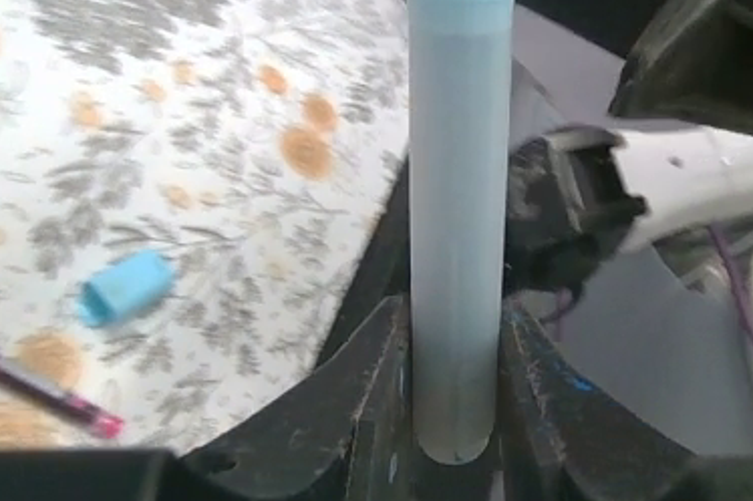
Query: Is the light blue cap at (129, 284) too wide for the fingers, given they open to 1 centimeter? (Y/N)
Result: Y
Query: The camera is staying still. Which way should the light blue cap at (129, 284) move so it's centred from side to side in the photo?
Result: right
